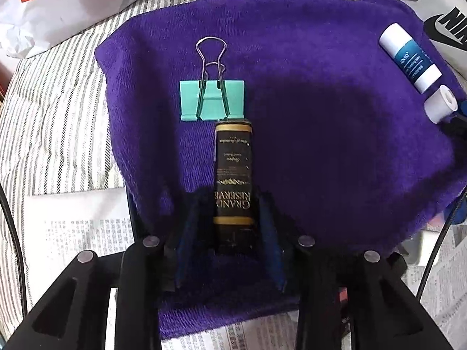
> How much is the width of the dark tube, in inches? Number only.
0.8
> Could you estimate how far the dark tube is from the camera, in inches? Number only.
4.8
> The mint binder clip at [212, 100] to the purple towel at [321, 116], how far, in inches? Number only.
3.1
